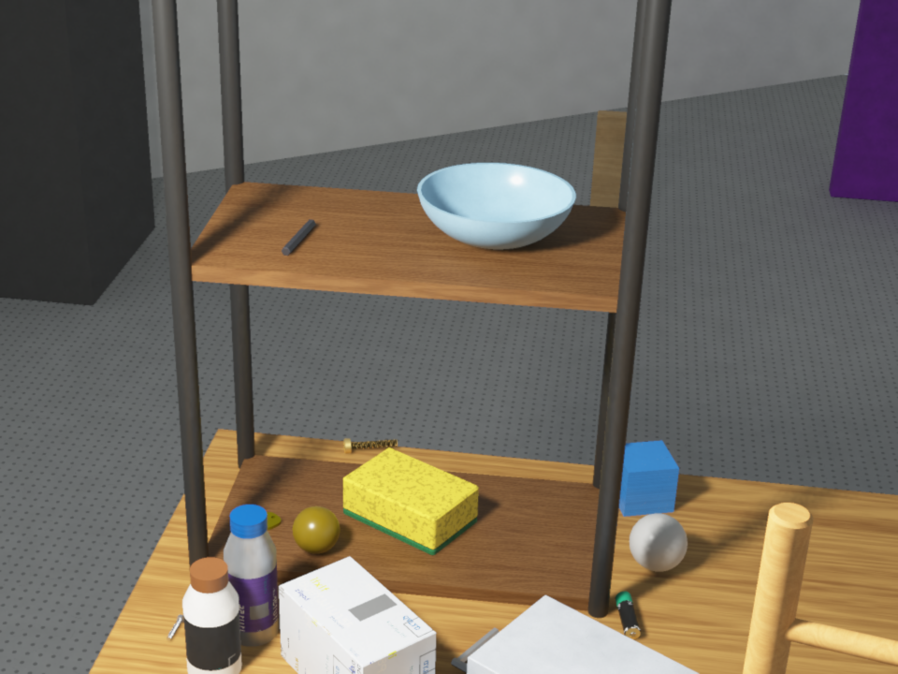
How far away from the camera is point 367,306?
367.6 centimetres

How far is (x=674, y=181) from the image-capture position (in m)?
4.52

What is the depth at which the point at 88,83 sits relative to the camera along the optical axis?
11.339 feet

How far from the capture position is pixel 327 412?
320.4cm

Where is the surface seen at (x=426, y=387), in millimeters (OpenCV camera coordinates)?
(-53, 116, 3318)

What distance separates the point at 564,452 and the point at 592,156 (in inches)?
71.95

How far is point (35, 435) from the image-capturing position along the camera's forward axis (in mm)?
3080

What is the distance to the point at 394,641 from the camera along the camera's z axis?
1101 millimetres

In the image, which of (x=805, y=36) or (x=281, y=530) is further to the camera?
(x=805, y=36)

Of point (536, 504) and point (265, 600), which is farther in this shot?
point (536, 504)

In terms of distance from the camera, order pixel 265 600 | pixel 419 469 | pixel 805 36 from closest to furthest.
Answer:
1. pixel 265 600
2. pixel 419 469
3. pixel 805 36

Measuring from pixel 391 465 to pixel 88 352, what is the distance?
87.16 inches

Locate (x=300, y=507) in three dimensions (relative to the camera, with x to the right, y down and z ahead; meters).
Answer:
(-0.141, 0.163, 1.361)

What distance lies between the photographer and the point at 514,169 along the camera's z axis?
124.9 centimetres

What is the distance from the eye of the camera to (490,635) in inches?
47.86

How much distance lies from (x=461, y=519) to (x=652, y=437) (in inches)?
74.13

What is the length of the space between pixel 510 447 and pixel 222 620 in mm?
1988

